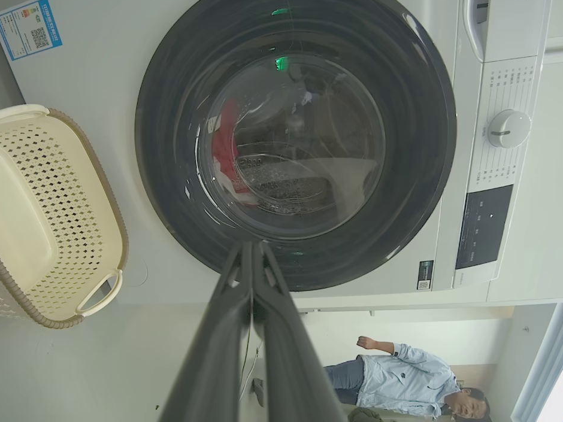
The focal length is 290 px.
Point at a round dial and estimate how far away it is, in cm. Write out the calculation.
Pixel: (509, 126)
Edge pixels: (490, 125), (528, 133)
Span in the image = sqrt((528 - 490)**2 + (133 - 125)**2) = 39 px
Real span ~ 4.8 cm
Depth = focal length * real span / span in the image = 290 * 4.8 / 39 = 35.7 cm
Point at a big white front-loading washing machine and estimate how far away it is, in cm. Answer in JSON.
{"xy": [302, 118], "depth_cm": 44.0}
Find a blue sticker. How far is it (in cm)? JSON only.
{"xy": [28, 29], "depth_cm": 37.3}
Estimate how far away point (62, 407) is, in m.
0.49
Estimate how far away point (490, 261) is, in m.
0.45
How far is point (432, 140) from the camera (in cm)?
36.0
